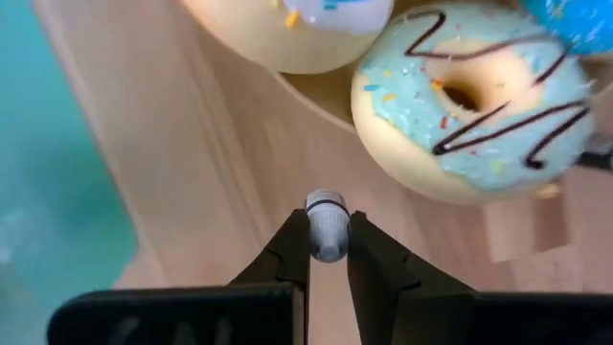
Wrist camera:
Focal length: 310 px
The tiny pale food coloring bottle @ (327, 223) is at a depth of ninety-six millimetres.
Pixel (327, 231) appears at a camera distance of ninety-three millimetres.
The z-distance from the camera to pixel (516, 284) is one hundred seventy-five millimetres.
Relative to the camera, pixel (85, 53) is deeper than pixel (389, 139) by forty millimetres.
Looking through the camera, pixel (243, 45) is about ninety-three millimetres away.
